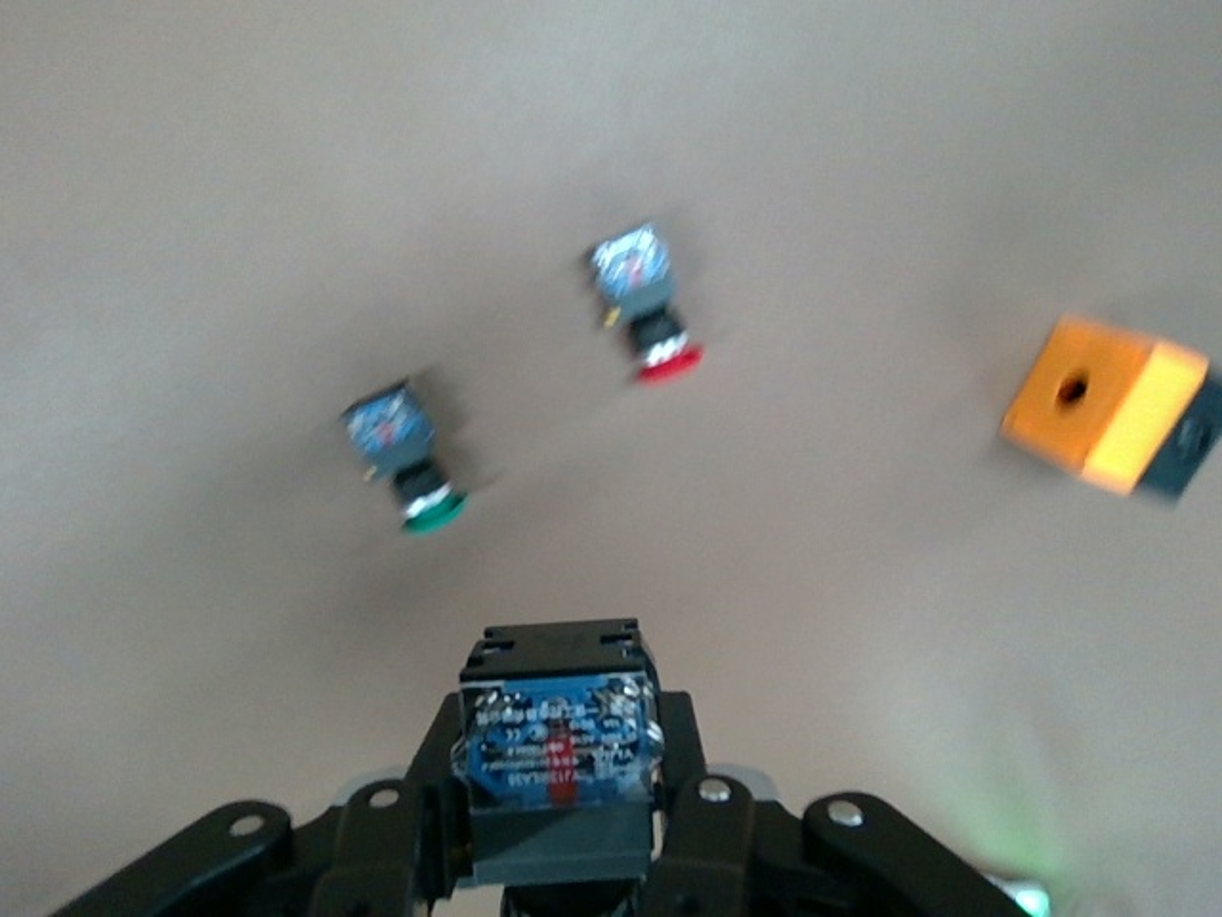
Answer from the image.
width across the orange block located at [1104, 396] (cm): 8.2
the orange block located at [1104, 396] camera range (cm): 38.8
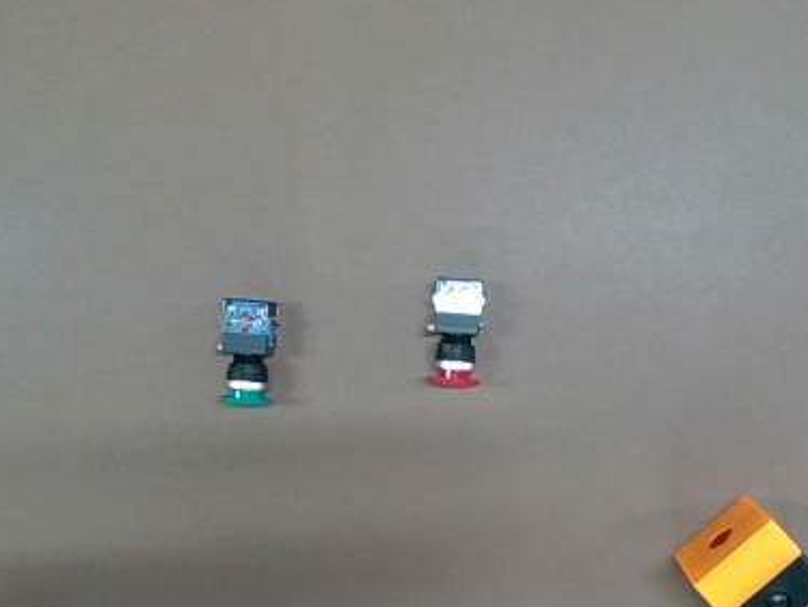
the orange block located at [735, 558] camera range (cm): 57.2
